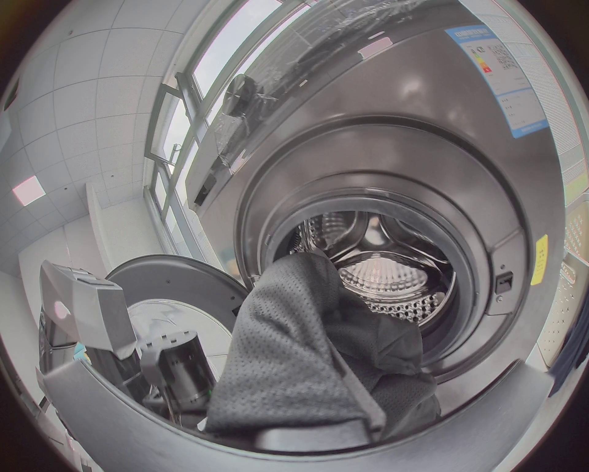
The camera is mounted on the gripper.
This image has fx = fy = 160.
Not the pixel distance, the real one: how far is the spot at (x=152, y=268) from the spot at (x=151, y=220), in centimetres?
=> 360.9
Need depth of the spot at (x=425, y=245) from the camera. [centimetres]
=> 35.7
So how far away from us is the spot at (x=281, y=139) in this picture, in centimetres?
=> 16.2
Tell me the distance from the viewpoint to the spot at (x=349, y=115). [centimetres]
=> 11.8
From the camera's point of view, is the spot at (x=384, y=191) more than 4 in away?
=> yes
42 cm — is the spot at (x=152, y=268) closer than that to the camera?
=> yes
